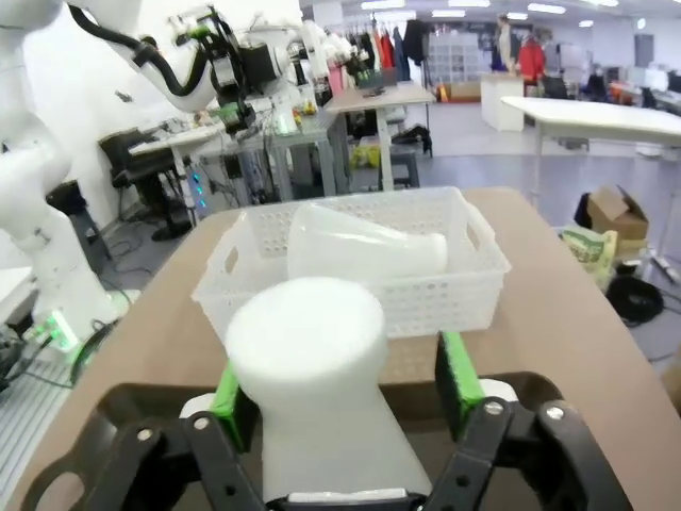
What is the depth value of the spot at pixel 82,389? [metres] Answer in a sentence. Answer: The camera is separated from the spot at pixel 82,389 by 0.33 meters.
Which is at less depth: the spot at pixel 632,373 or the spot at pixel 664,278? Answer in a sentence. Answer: From the camera's viewpoint, the closer of the spot at pixel 632,373 and the spot at pixel 664,278 is the spot at pixel 632,373.
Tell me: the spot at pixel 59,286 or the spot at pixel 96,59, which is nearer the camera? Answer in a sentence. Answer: Between the spot at pixel 59,286 and the spot at pixel 96,59, the lens is nearest to the spot at pixel 59,286.
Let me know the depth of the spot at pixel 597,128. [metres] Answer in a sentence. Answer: From the lens, the spot at pixel 597,128 is about 1.27 meters away.
